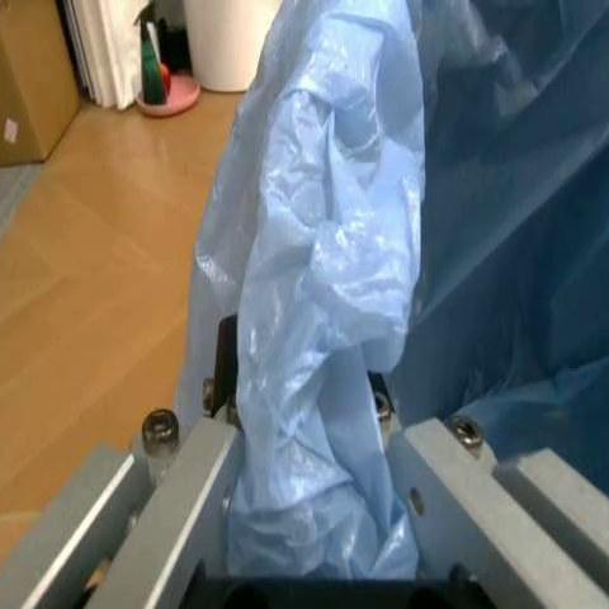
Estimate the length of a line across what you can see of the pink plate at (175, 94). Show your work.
Physical size ≈ 22.0 cm
Opposite edges: (142, 112), (198, 82)
Size in pixels = sqrt((198 - 142)^2 + (112 - 82)^2) = 64 px
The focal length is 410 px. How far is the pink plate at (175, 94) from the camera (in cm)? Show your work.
Depth = focal length * physical size / size in pixels = 410 * 22.0 / 64 = 140.9 cm
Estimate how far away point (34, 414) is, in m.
0.65
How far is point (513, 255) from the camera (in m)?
0.20
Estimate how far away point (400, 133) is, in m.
0.10
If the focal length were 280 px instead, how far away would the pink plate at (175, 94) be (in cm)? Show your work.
Depth = focal length * physical size / size in pixels = 280 * 22.0 / 64 = 96.2 cm
